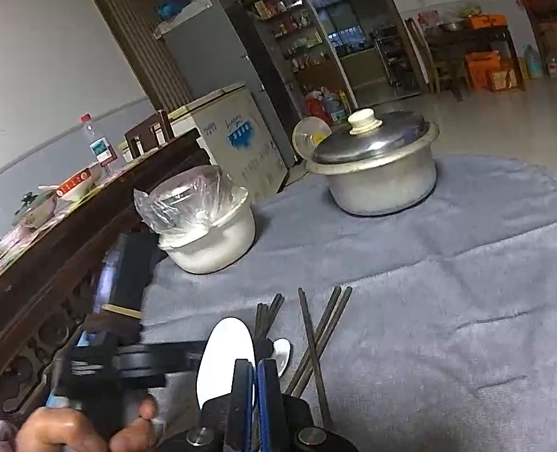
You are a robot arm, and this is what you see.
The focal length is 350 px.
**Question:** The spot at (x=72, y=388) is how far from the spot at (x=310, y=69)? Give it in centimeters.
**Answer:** Approx. 476.5 centimeters.

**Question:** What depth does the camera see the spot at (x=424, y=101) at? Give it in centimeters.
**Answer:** Approx. 370.0 centimeters.

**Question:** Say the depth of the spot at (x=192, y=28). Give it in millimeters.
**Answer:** Approx. 2618 millimeters.

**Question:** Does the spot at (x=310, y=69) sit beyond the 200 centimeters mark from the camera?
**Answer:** Yes.

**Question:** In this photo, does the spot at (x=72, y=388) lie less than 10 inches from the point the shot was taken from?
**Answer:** Yes.

